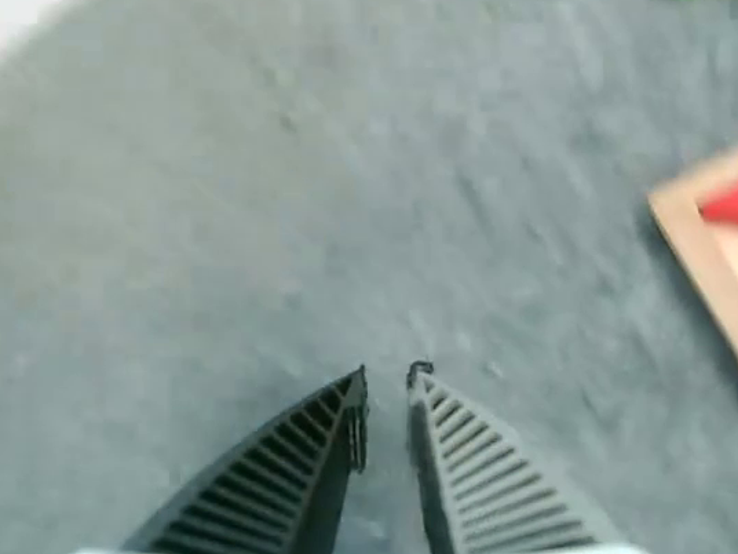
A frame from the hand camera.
**If I'm looking through this camera, how far away is the spot at <556, 6>?
(a) 9.2 inches
(b) 4.3 inches
(c) 19.6 inches**
a

**If I'm looking through this camera, how far away is the spot at <427, 90>?
(a) 40.5 inches
(b) 20.0 inches
(c) 4.9 inches
(d) 9.9 inches**
d

**If I'm looking through this camera, how far away is the spot at <409, 306>?
(a) 15.1 inches
(b) 8.8 inches**
b

**If I'm looking through this camera, how far away is the spot at <163, 335>?
(a) 6.4 inches
(b) 11.2 inches**
b

